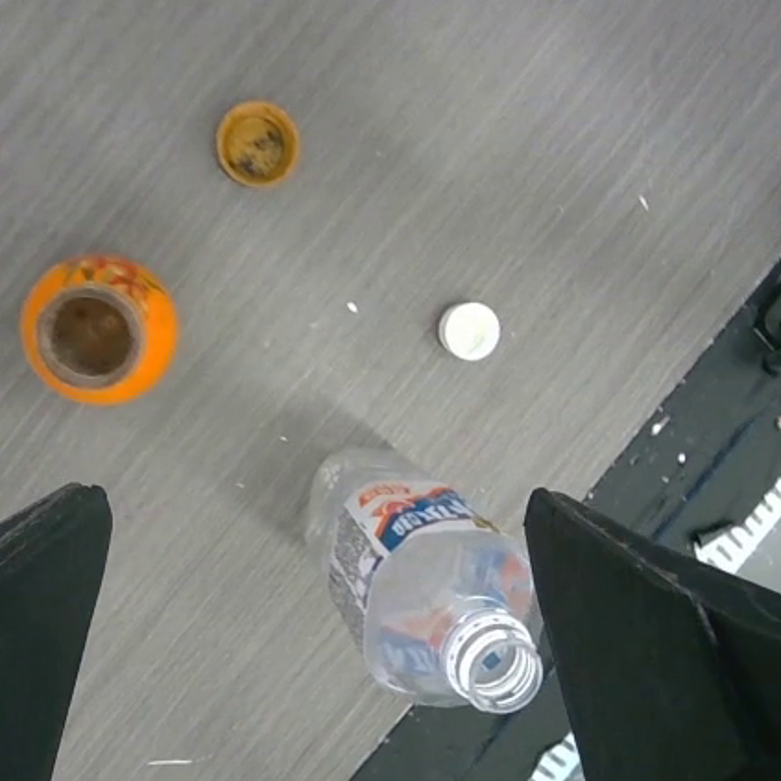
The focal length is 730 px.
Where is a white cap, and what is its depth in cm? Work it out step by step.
Location: (468, 329)
Endpoints: (460, 356), (478, 303)
Size in the image = √((478 - 460)² + (356 - 303)²) = 56 px
Physical size ≈ 3.0 cm
Distance = focal length × physical size / size in the image = 730 × 3.0 / 56 = 39.1 cm
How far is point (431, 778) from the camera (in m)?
0.46
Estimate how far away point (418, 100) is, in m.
0.38
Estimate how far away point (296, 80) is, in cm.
36.6
